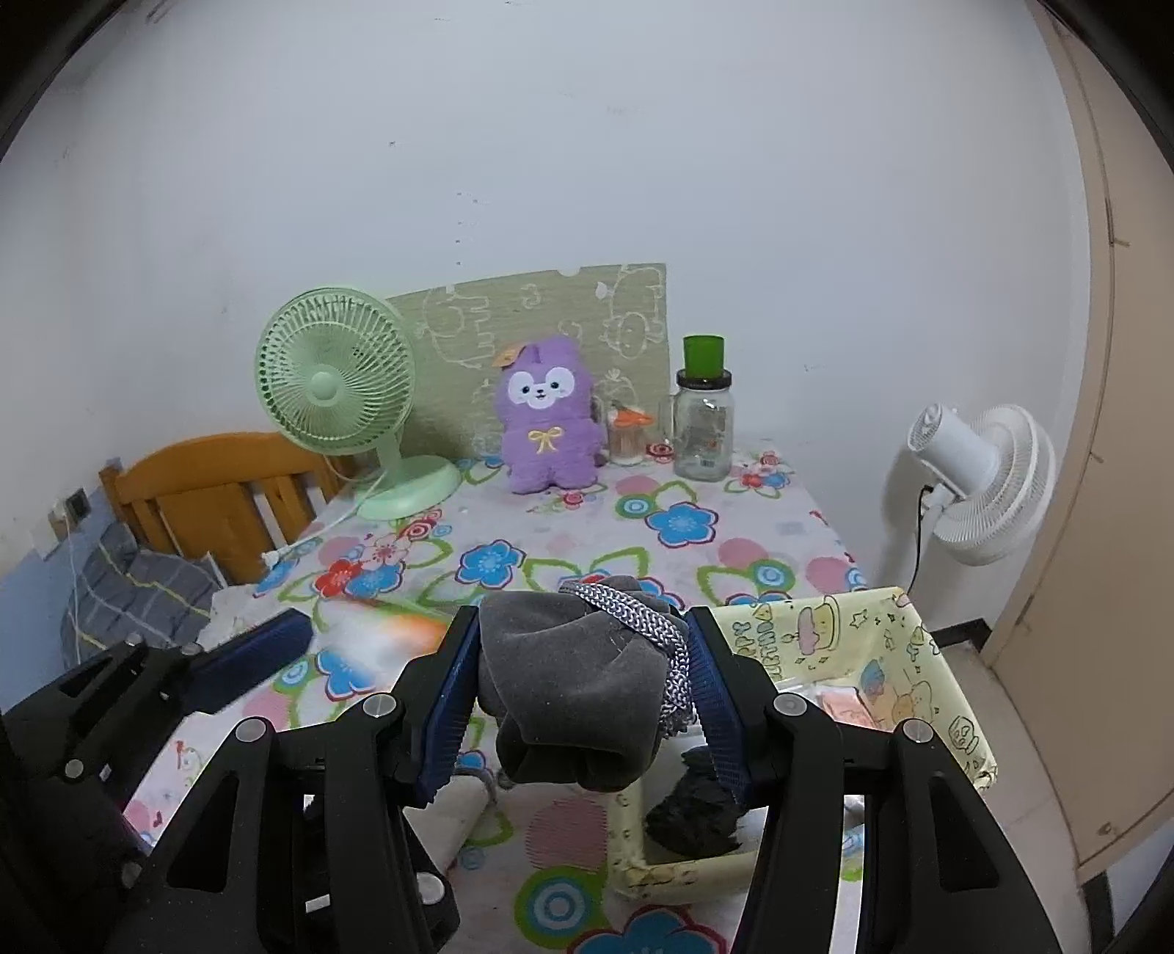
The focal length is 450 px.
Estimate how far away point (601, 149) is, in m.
0.49
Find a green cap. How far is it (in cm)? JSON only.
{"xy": [704, 356], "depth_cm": 51.8}
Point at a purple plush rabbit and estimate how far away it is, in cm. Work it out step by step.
Location: (548, 418)
Opposite edges: (500, 420), (592, 409)
Span in pixels = sqrt((592 - 500)^2 + (420 - 409)^2) = 93 px
Real span: about 12.7 cm
Distance from the camera = focal length * real span / span in pixels = 450 * 12.7 / 93 = 61.5 cm
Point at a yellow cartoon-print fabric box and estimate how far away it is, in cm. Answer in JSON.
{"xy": [919, 662], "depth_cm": 20.4}
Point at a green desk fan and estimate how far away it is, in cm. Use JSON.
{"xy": [334, 384], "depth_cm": 44.7}
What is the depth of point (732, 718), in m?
0.07
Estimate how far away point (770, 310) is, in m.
0.60
